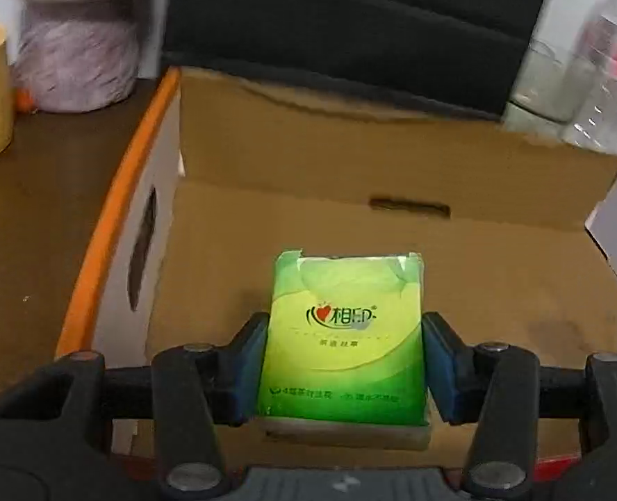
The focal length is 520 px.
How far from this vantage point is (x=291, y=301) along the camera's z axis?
0.155 m

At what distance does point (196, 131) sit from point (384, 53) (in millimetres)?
138

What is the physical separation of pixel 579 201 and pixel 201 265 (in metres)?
0.272

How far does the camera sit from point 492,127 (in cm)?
30.7

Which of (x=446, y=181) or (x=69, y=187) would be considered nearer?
(x=69, y=187)

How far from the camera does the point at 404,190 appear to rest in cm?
33.2

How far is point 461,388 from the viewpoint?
0.356ft

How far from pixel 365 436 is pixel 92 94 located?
33.9 centimetres

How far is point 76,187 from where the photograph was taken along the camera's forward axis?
30.0 cm

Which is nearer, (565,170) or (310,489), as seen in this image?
(310,489)

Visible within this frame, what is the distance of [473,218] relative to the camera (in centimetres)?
34.9

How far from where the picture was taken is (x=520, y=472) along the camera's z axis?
0.202 feet

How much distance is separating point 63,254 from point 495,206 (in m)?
0.277

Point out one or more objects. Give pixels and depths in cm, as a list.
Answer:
- green tissue pack (345, 344): 14.7 cm
- open cardboard box (385, 191): 33.3 cm

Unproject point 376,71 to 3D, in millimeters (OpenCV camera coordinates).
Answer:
(46, -123, 340)

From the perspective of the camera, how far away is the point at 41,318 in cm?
22.2

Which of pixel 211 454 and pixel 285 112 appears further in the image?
pixel 285 112

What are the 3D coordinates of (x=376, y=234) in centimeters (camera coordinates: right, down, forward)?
(4.2, -1.0, 31.9)
